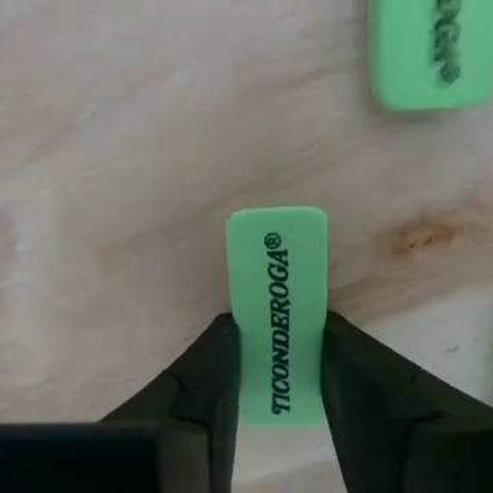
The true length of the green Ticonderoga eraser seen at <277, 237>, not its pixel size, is 50 millimeters.
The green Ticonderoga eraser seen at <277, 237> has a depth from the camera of 93 millimeters.
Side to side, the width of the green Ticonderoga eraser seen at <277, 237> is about 19 millimeters.
